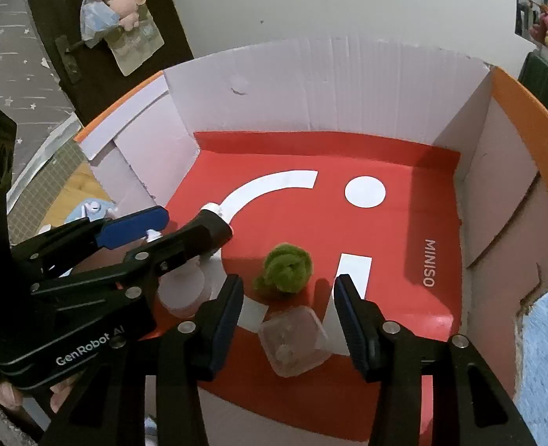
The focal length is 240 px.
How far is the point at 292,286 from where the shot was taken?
0.128 meters

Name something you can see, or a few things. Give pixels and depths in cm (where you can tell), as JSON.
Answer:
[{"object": "green fuzzy ball", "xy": [285, 268], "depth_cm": 12.7}, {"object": "clear square container", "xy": [295, 341]}, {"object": "red MINISO floor", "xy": [406, 212], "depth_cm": 15.9}]

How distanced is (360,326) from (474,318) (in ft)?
0.304

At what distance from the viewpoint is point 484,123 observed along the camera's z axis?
113 mm

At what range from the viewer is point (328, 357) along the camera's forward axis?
0.113 metres

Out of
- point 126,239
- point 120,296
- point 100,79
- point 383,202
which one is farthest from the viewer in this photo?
point 100,79

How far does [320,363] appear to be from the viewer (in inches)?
4.35

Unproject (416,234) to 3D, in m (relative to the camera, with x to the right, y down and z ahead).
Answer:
(0.098, 0.009, 0.147)

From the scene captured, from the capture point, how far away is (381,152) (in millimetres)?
181

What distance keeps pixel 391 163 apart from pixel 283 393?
0.188 metres

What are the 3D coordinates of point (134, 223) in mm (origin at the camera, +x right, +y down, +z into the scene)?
(-96, 0, 147)

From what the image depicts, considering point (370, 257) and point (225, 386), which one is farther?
point (370, 257)

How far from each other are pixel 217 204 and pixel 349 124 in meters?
0.131

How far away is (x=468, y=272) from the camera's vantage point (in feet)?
0.394

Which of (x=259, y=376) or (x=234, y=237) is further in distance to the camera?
(x=234, y=237)

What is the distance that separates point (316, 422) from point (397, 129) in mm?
203

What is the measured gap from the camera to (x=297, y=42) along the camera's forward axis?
13.8 centimetres

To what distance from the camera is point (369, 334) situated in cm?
7.2
